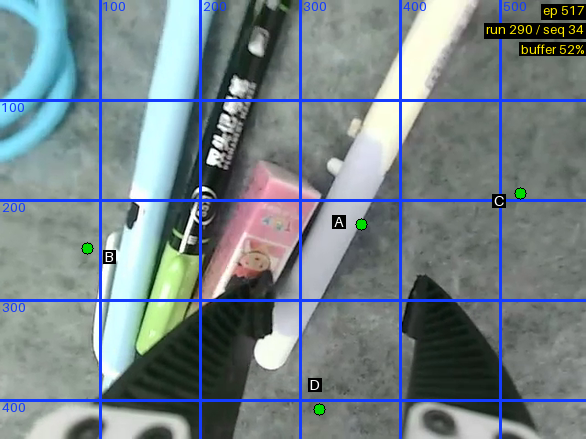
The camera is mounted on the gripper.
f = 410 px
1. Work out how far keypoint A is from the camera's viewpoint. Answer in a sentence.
The camera depth at keypoint A is 12.9 cm.
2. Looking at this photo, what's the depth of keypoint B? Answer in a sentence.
Along the camera's viewing axis, keypoint B is 13.0 cm out.
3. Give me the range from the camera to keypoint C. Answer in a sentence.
Keypoint C has a depth from the camera of 12.7 cm.
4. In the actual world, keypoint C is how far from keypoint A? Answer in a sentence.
Keypoint C and keypoint A are 4.9 cm apart.
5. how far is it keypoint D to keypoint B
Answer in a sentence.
The distance separating keypoint D and keypoint B is roughly 9.7 cm.
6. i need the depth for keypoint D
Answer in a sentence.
Measured from the camera, keypoint D is 15.0 cm away.
